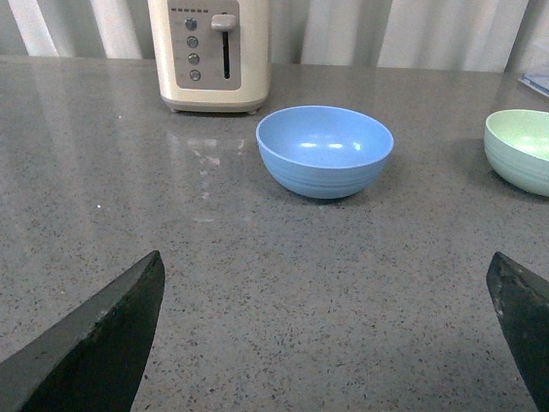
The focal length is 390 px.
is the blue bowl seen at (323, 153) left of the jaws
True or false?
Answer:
false
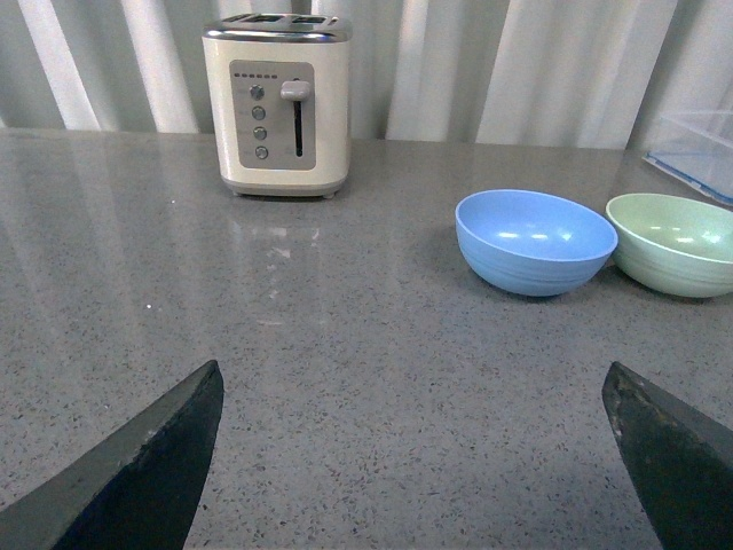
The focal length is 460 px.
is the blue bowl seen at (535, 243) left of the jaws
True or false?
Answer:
false
